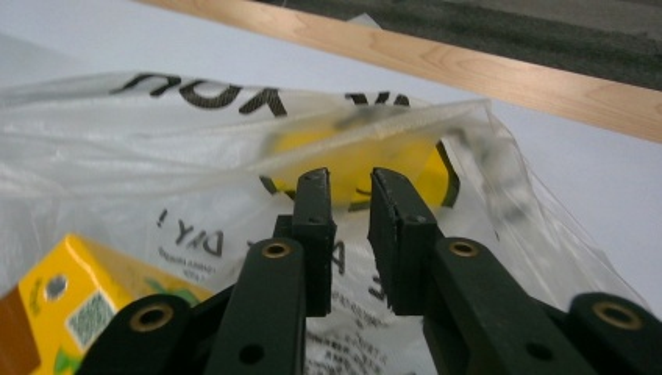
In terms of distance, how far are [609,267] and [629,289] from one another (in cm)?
1.2

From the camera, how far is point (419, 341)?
0.499 feet

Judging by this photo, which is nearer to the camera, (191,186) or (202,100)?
(191,186)

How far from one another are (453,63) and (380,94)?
0.081 m

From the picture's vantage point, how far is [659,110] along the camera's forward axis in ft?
0.762

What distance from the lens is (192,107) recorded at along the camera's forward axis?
249mm

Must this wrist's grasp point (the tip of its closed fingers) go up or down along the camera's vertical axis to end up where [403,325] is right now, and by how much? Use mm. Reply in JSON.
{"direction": "down", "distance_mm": 57}

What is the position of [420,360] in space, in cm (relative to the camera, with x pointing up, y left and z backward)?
(-7.6, -3.9, -14.7)

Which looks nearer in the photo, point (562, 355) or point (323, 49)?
point (562, 355)

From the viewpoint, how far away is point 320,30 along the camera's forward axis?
0.313 m

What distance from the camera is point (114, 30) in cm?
32.5

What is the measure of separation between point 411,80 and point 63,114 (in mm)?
276

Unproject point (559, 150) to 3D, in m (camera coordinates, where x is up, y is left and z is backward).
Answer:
(0.022, -0.139, -0.204)

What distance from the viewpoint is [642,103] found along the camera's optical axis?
0.236m

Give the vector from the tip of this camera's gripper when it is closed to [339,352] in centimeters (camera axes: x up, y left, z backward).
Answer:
(-7.1, 0.4, -4.7)

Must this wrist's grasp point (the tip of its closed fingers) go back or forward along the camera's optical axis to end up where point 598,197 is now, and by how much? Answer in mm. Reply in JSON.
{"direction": "forward", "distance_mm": 75}

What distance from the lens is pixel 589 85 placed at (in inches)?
9.79

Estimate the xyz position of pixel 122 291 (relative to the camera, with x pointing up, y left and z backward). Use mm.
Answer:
(-26, 51, -83)

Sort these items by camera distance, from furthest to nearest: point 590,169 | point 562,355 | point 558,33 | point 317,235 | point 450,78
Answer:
point 558,33 → point 450,78 → point 590,169 → point 317,235 → point 562,355

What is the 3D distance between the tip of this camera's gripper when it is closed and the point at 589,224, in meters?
0.149

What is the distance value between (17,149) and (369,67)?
27.4cm

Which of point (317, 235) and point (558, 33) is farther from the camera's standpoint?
point (558, 33)

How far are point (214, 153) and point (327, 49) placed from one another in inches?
5.78

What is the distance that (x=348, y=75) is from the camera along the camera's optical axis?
0.831 ft

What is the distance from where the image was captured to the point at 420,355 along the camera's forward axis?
0.149 meters

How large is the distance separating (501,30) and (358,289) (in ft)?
4.507

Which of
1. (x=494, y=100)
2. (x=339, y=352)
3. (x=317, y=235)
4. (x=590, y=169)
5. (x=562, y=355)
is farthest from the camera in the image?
(x=494, y=100)
